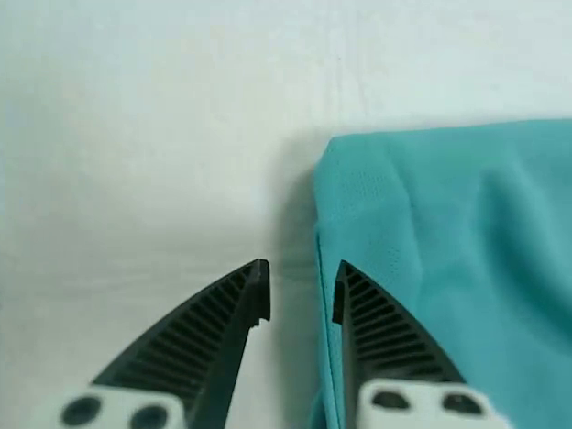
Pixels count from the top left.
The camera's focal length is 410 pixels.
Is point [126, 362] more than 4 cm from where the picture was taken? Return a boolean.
true
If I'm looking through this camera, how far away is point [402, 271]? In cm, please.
about 13.5 cm
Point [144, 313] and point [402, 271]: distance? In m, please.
about 0.100 m
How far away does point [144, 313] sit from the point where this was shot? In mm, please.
about 163 mm
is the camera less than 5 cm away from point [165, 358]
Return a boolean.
false
